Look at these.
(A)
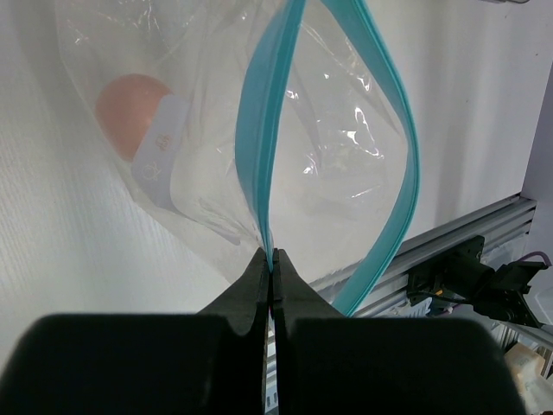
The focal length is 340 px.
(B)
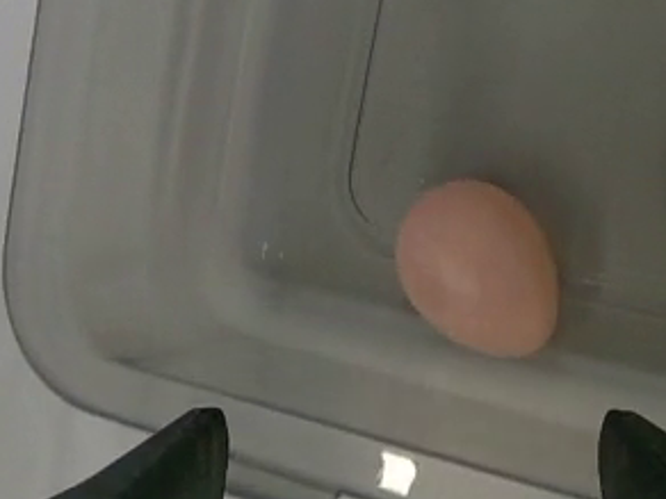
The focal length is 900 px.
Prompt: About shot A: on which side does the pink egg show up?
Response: Left

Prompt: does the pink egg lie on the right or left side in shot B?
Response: Right

